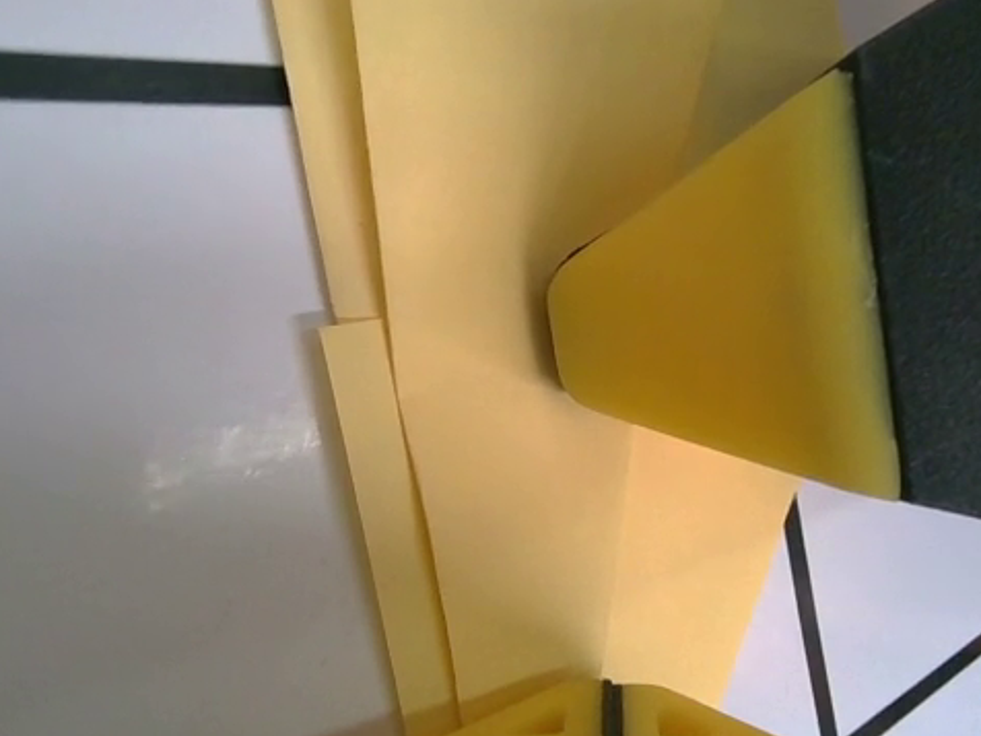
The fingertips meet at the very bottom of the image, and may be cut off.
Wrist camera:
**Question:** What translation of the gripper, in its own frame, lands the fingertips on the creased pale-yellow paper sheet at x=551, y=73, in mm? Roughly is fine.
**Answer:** 7 millimetres left, 67 millimetres up, 35 millimetres forward.

